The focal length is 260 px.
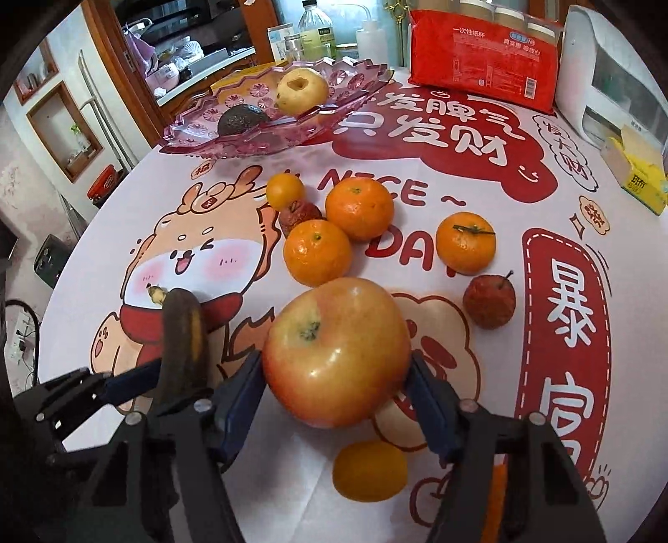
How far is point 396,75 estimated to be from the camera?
36.3 cm

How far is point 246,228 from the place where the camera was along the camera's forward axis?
200 millimetres

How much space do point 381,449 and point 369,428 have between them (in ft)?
0.079

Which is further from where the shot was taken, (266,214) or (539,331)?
(266,214)

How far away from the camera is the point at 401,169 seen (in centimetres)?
20.9

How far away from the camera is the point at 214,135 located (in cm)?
26.7

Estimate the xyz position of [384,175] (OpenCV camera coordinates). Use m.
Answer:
(0.043, -0.099, 0.207)

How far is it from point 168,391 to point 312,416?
0.085m

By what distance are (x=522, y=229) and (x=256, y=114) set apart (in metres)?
0.282

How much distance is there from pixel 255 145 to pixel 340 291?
0.519ft

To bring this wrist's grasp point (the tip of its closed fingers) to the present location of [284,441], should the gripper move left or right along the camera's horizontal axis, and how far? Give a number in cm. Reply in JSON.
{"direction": "left", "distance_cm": 2.9}

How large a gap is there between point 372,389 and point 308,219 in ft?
0.386

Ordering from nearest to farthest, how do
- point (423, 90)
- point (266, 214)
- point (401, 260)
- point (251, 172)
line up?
point (401, 260), point (266, 214), point (251, 172), point (423, 90)

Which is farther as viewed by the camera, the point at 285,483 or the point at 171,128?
the point at 171,128

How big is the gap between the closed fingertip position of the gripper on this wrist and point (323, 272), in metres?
0.047

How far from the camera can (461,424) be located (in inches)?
2.71

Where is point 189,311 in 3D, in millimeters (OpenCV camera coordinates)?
(-92, 15, 143)

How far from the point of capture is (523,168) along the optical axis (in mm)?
196

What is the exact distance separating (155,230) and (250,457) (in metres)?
0.248

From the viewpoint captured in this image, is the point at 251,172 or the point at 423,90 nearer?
the point at 251,172

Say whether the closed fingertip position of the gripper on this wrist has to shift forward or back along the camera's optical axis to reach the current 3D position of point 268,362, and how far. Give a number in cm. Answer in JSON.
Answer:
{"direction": "back", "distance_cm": 2.8}

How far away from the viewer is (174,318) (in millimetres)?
139

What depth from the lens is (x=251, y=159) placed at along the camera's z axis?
0.839 ft

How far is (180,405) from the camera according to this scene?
0.102 metres

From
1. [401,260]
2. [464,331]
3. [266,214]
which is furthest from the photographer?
[266,214]

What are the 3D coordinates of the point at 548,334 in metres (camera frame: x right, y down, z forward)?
(0.141, 0.031, 0.122)

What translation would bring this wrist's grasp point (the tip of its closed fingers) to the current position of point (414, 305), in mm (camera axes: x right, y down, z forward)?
(47, -26, 19)
